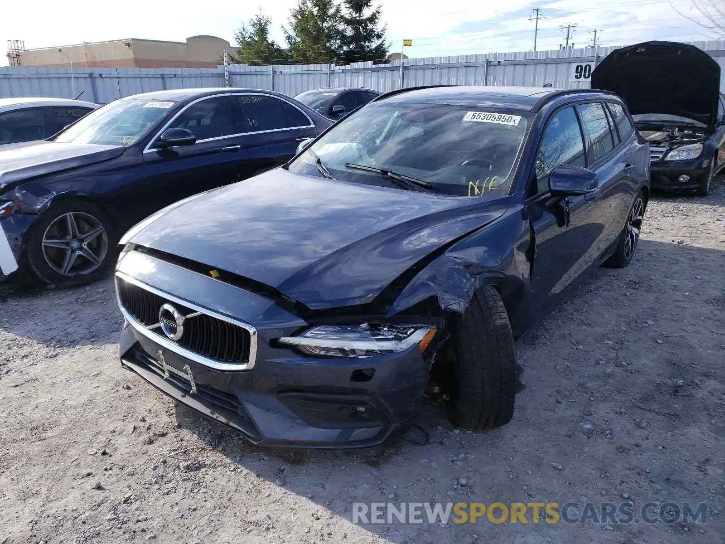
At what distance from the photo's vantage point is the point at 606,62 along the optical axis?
31.1ft

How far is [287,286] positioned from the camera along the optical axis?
2.24 metres

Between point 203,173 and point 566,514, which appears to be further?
point 203,173

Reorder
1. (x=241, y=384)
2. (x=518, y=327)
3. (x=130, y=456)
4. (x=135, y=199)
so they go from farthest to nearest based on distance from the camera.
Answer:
(x=135, y=199)
(x=518, y=327)
(x=130, y=456)
(x=241, y=384)

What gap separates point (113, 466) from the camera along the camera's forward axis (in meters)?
2.61

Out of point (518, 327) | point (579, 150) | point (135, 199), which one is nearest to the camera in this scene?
point (518, 327)

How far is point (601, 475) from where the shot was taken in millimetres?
2600

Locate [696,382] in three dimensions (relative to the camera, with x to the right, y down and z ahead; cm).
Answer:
(208, 69, 344)

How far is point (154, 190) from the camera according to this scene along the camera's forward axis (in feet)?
17.4

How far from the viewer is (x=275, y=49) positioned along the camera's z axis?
41375 mm

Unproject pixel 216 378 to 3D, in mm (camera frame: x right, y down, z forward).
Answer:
(-616, 450, 2330)

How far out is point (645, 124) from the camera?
30.6 feet

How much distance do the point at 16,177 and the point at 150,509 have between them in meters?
3.47

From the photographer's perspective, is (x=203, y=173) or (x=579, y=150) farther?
(x=203, y=173)

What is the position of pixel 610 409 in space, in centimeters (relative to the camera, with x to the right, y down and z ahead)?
(141, 78, 314)

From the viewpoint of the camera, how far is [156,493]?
8.00ft

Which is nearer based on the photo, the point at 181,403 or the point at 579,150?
the point at 181,403

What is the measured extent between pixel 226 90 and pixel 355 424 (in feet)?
16.1

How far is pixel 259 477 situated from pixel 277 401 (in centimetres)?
52

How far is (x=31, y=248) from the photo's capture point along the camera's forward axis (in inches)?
182

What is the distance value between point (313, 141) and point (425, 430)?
2330 mm

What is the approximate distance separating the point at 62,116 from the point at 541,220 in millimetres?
6752

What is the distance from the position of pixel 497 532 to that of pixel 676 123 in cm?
904
